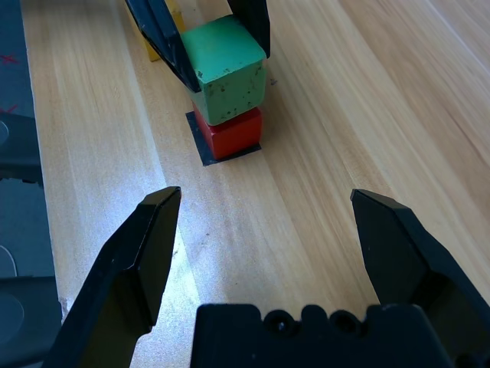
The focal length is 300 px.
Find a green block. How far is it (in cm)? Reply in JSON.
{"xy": [227, 57], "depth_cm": 16.5}
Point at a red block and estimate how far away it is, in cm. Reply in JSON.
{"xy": [239, 133], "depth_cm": 22.2}
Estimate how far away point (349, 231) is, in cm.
22.1
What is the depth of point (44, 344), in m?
0.32
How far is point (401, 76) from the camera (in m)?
0.28
